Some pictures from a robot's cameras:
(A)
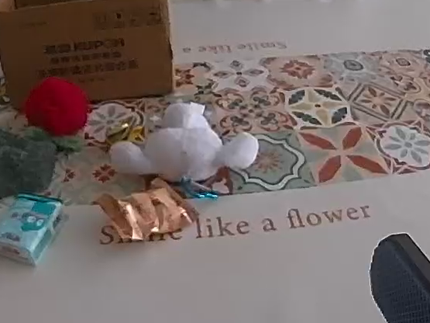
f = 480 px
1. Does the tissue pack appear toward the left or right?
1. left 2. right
1
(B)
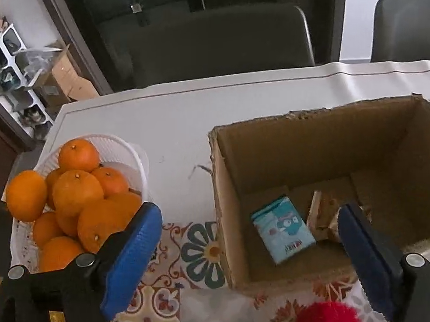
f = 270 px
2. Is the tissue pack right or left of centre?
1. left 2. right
2
